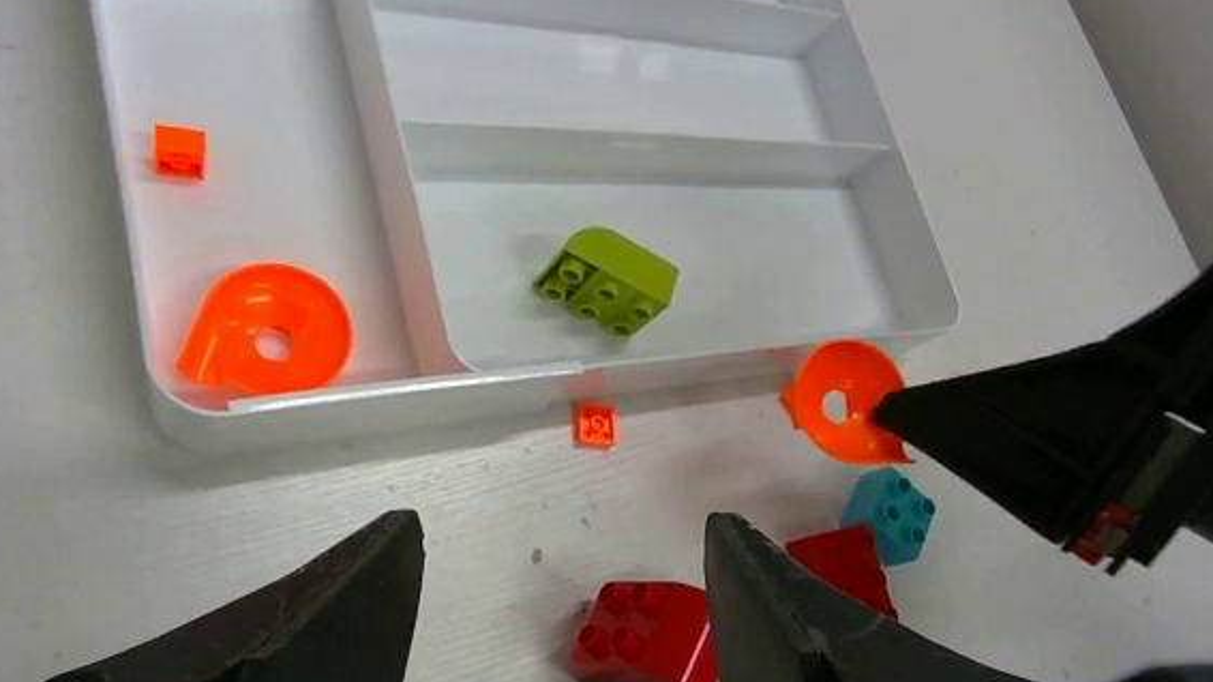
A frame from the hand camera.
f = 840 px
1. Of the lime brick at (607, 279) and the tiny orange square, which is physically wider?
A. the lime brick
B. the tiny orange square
A
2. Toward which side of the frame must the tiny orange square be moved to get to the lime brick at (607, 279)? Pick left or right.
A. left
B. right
B
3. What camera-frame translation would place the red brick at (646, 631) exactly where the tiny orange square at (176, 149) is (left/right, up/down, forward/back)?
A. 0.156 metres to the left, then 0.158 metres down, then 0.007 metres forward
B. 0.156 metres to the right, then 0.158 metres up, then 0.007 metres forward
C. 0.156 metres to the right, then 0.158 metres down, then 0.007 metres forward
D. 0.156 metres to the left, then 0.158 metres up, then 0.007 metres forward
D
